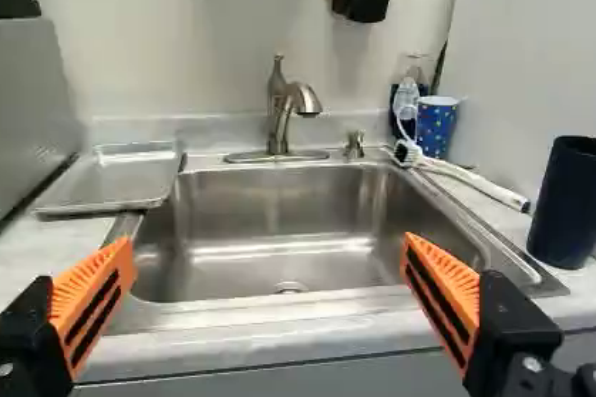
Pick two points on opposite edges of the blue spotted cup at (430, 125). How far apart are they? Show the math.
Actual size ≈ 7.7 cm
Edge pixels: (417, 123), (452, 129)
Apparent size = sqrt((452 - 417)^2 + (129 - 123)^2) = 36 px
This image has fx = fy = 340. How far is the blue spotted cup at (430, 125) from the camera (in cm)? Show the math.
Distance from the camera = focal length * actual size / apparent size = 340 * 7.7 / 36 = 72.7 cm
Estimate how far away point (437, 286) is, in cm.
14.2
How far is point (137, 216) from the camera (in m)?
0.597
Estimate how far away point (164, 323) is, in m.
0.387
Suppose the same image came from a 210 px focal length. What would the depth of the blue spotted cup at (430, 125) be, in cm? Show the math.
Distance from the camera = focal length * actual size / apparent size = 210 * 7.7 / 36 = 44.9 cm
